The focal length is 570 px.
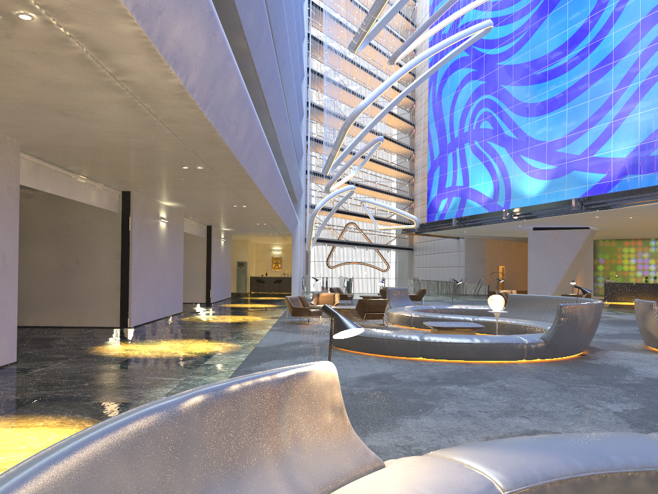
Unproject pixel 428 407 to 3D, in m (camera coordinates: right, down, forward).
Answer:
(1.10, 1.55, 6.27)

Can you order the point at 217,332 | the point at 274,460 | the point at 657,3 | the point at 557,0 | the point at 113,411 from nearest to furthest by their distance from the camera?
the point at 274,460
the point at 113,411
the point at 217,332
the point at 657,3
the point at 557,0

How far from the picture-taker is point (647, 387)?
24.7ft

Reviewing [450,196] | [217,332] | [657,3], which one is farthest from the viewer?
[450,196]

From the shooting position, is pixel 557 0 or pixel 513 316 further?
pixel 557 0

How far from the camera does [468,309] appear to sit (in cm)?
1826

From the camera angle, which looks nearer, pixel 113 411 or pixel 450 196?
pixel 113 411

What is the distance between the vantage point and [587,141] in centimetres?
2586

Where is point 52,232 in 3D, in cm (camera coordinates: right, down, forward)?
(-694, -85, 1429)

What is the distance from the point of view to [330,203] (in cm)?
4591

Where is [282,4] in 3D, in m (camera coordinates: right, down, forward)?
(-1.35, -7.61, 16.53)

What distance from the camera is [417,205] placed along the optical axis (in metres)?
57.9

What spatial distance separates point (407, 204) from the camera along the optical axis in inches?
2454

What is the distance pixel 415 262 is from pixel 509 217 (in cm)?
2968

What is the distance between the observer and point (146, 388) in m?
7.14

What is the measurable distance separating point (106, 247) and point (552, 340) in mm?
10616

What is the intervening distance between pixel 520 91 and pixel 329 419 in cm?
3104

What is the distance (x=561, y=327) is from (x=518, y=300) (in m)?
4.19

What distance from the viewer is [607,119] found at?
81.2 ft

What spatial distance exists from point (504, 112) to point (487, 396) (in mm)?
28155

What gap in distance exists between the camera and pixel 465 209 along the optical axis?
35569mm

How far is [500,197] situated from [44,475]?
32.7m

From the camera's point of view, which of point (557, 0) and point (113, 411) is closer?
point (113, 411)
